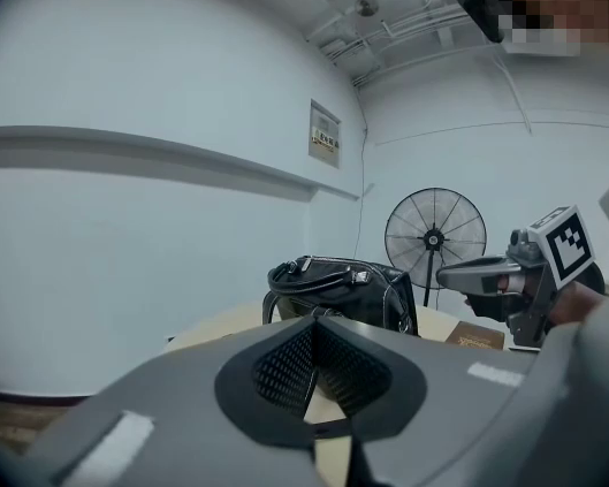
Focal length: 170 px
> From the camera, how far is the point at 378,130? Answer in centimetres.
Close to 160.8 cm.
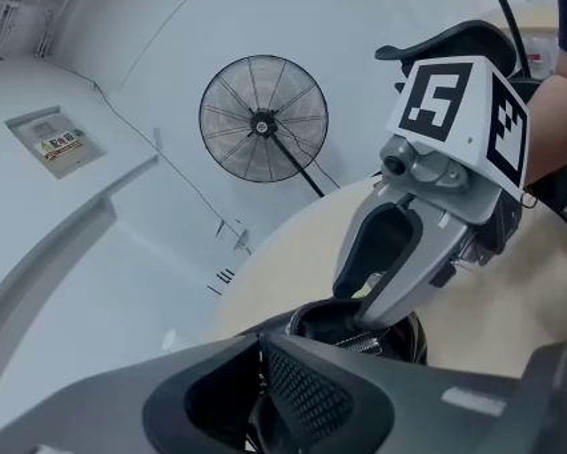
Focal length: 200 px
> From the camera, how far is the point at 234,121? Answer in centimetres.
Close to 108.3 cm.
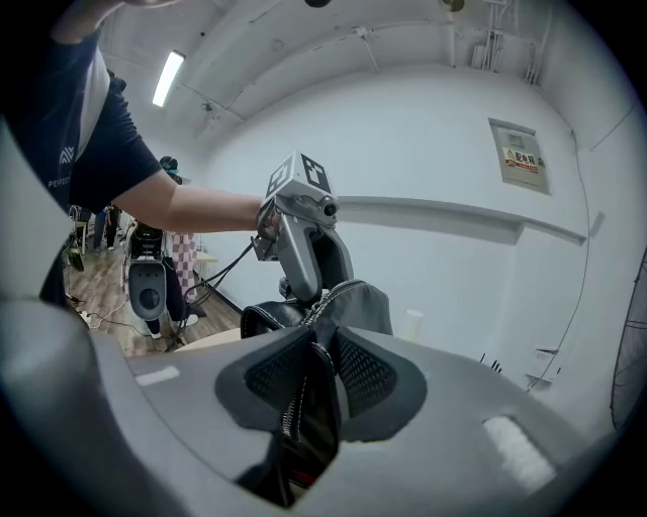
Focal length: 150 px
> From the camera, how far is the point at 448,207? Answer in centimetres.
Close to 74.6 cm.
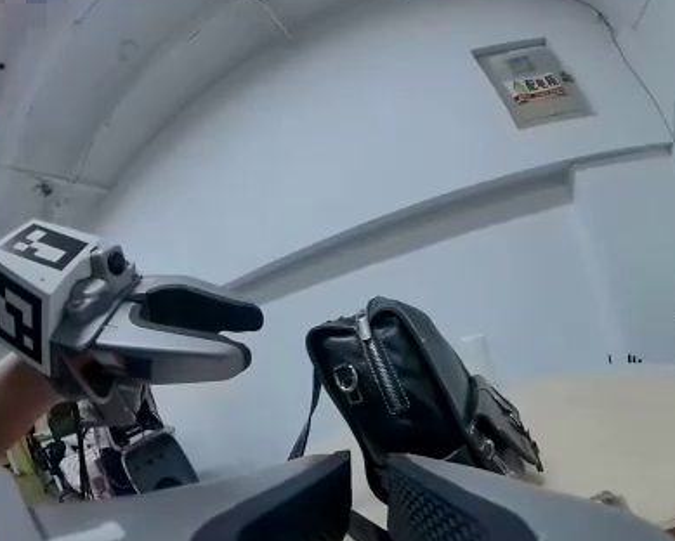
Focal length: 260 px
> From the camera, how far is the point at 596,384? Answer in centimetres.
Close to 38.4 cm.
